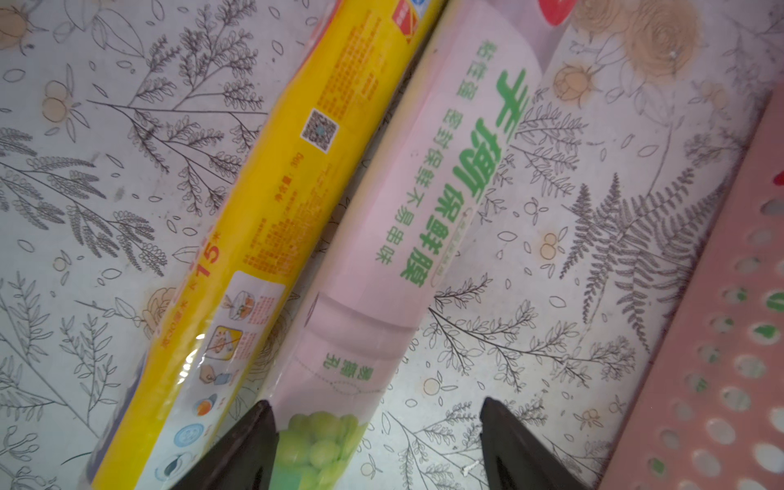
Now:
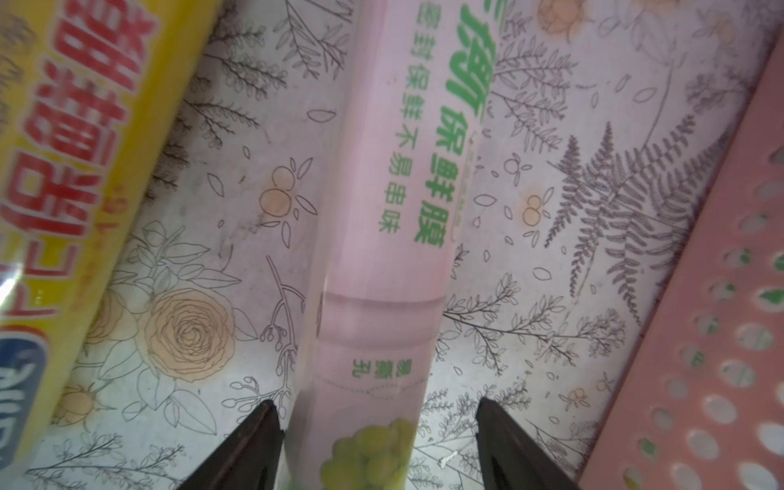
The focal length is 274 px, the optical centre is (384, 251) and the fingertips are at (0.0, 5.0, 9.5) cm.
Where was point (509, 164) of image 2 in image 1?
[528, 206]
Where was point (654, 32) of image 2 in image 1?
[654, 100]
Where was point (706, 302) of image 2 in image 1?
[708, 334]
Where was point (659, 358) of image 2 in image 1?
[667, 383]
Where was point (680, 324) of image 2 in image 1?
[685, 353]
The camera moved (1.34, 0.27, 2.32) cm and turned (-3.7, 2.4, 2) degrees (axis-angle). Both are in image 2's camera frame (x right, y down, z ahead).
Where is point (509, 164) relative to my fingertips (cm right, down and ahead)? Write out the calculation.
In image 1: (528, 206)
Lens distortion: small, but non-square pixels can throw off triangulation
Estimated depth ≈ 12.7 cm
Right of the camera ≈ 5.8 cm
Down from the camera ≈ -3.8 cm
From the fingertips = (right, down, depth) − fingertips = (5.8, -3.8, 12.7) − (0.0, 5.0, 9.5) = (5.8, -8.8, 3.2) cm
If I closed now, would that point be between the fingertips? no
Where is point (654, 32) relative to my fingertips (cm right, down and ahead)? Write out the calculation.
In image 1: (654, 100)
Lens distortion: small
Corrected for the turn = (654, 100) rotated by (3.7, -2.4, -2) degrees = (636, 73)
Parallax in y = 73 − 32 = 41 px
Pixels from centre = 73 − 251 = -178 px
Depth = (focal length × move down − pixels from centre × move ahead) ÷ parallax = (274 × 0.27 − (-178) × 2.32) ÷ 41 = (73.98 − (-412.96)) ÷ 41 = 486.94 ÷ 41 = 11.9 cm
Right of the camera ≈ 11.8 cm
Down from the camera ≈ -8.9 cm
From the fingertips = (right, down, depth) − fingertips = (11.8, -8.9, 11.9) − (0.0, 5.0, 9.5) = (11.8, -13.9, 2.4) cm
If I closed now, would that point be between the fingertips? no
